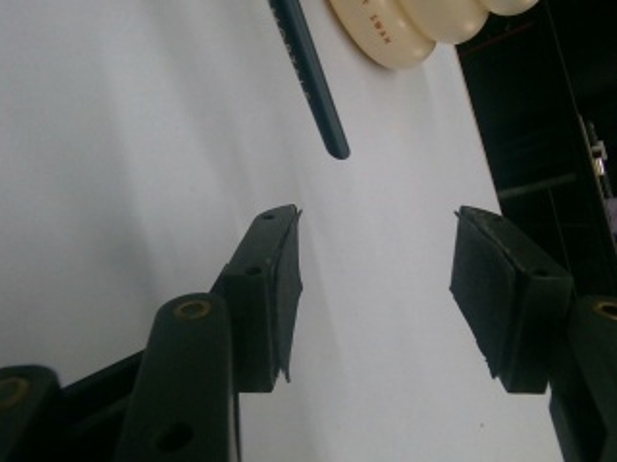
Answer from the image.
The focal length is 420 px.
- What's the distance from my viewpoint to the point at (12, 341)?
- 8.6 cm
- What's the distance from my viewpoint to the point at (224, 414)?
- 4.9 cm
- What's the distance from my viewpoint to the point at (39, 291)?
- 9.1 cm
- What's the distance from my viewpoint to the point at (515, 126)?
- 152.3 cm
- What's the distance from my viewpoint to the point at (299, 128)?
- 17.4 cm
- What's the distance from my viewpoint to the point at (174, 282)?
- 11.5 cm
